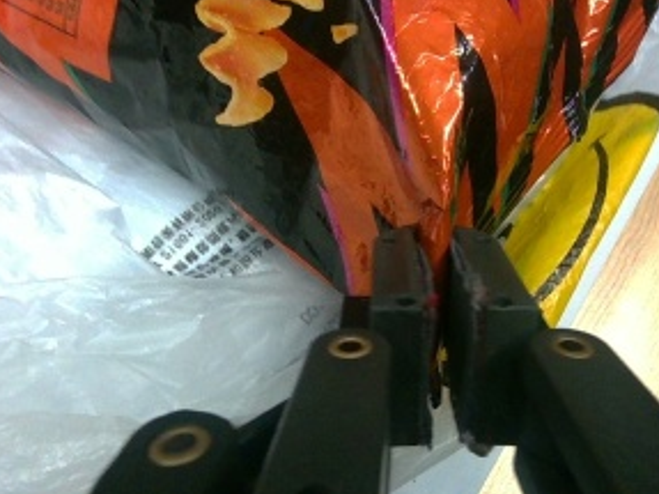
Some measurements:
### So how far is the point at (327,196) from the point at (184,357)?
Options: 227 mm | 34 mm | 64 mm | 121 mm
64 mm

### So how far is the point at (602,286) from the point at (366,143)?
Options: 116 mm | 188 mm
116 mm

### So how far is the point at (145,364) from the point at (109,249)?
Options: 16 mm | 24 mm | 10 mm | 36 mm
36 mm

